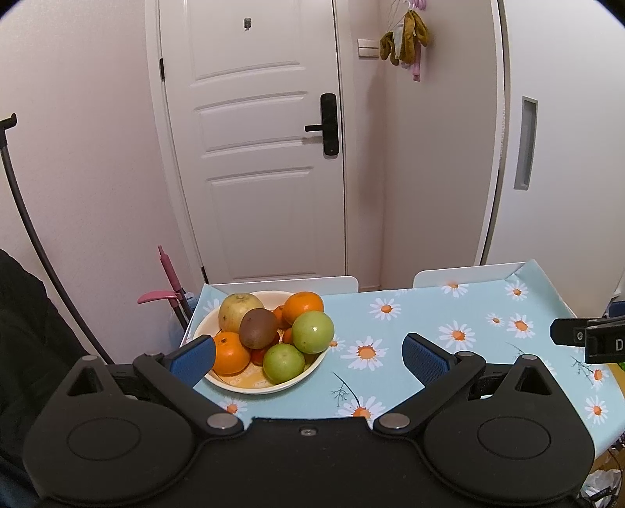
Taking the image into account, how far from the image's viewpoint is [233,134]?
1.143 m

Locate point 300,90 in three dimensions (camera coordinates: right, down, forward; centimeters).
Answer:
(-3.8, -75.4, 104.8)

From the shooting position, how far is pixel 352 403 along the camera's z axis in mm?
339

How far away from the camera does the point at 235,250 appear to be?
4.774ft

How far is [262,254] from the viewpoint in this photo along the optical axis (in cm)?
147.2

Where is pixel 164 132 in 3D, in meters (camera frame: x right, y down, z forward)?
(-0.659, -0.631, 1.098)

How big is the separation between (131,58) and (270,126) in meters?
0.704

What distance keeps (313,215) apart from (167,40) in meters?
1.113

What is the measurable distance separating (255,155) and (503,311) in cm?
112.2

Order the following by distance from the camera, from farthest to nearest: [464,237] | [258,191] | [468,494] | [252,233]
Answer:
[252,233], [258,191], [464,237], [468,494]

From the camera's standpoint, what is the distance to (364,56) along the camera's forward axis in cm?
96.0

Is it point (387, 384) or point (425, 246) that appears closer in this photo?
point (387, 384)

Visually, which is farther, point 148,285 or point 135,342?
point 148,285

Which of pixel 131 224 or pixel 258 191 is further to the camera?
pixel 258 191

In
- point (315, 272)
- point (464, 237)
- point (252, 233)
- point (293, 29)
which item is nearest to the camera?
point (464, 237)

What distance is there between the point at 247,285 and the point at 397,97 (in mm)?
882

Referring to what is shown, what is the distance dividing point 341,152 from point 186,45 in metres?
0.868

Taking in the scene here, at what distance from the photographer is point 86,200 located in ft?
2.232

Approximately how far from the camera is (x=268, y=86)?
103.5 cm

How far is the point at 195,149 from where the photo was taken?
1.165 meters

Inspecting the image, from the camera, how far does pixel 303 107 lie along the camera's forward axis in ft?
3.579

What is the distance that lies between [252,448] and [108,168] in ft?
3.514

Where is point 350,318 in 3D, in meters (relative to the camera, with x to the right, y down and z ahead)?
(0.066, 0.076, 0.473)
